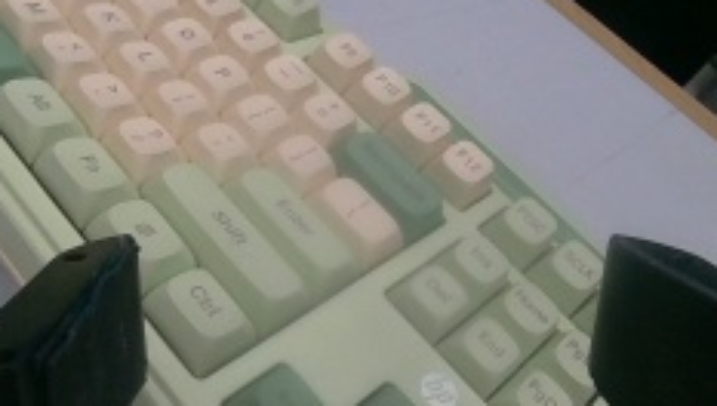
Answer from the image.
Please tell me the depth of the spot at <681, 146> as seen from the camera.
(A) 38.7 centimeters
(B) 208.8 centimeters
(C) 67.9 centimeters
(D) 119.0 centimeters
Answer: (A)
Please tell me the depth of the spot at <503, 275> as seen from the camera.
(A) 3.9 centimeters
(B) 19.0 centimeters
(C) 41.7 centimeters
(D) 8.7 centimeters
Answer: (B)
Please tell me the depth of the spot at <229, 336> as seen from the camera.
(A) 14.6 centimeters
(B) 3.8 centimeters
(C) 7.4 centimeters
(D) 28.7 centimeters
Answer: (A)
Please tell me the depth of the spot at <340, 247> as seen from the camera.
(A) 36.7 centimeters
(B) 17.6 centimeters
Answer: (B)
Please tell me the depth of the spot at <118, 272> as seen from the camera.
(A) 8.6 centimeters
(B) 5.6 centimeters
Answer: (A)
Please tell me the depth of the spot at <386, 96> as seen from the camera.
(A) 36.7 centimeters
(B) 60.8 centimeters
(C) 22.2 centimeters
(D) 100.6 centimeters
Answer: (C)
